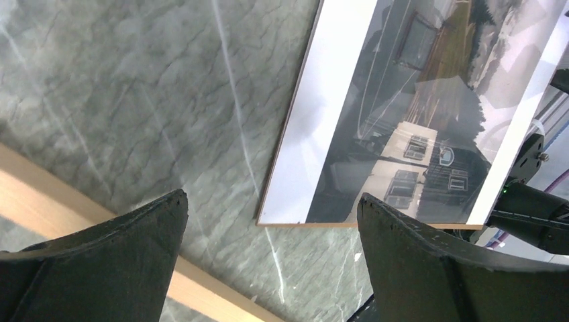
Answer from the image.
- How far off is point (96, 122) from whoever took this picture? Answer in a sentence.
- Point (96, 122) sits about 5.0 inches away.
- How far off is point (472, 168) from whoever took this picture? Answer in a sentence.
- Point (472, 168) sits about 11.6 inches away.
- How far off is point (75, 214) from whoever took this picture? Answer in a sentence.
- Point (75, 214) sits about 4.7 inches away.
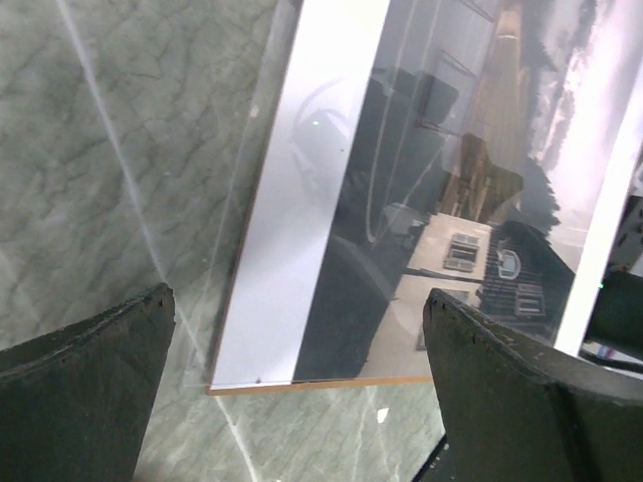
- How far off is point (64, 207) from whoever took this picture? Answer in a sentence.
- Point (64, 207) sits about 5.0 inches away.
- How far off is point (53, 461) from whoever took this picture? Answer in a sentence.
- Point (53, 461) sits about 3.1 inches away.
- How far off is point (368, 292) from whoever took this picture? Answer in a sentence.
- Point (368, 292) sits about 8.0 inches away.
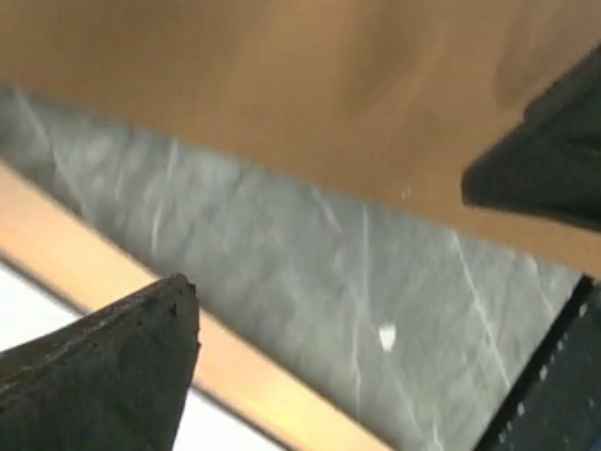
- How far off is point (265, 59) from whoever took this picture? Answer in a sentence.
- Point (265, 59) sits about 11.1 inches away.
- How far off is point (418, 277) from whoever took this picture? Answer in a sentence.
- Point (418, 277) sits about 12.6 inches away.
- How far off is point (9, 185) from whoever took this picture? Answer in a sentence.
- Point (9, 185) sits about 9.1 inches away.
